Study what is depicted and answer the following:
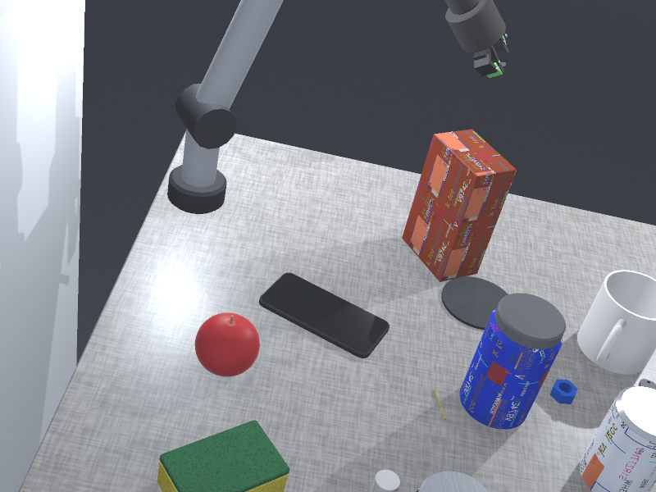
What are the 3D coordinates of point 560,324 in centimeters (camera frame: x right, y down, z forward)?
(23.8, 8.0, 90.8)

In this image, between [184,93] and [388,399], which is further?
[184,93]

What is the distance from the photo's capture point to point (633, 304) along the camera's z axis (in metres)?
1.119

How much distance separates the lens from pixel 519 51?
13.164 ft

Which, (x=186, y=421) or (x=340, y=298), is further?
(x=340, y=298)

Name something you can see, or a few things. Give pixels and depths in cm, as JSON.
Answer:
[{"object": "jar", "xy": [512, 360], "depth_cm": 90.2}, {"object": "nut", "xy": [563, 391], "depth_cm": 103.5}]

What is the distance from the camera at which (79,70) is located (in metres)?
1.298

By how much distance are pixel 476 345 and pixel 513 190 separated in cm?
206.2

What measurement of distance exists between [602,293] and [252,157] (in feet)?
1.751

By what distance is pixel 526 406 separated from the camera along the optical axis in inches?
37.33

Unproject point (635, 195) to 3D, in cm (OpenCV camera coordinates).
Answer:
(110.5, -18.1, 318.7)

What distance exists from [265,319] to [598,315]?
0.400 metres

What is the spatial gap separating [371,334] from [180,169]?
1.152ft

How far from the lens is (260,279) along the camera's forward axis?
109.0cm

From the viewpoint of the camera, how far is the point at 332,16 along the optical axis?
391.8cm

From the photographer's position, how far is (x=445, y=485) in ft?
2.542

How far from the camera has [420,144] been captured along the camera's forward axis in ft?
10.435

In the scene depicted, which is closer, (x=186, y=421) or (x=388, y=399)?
(x=186, y=421)
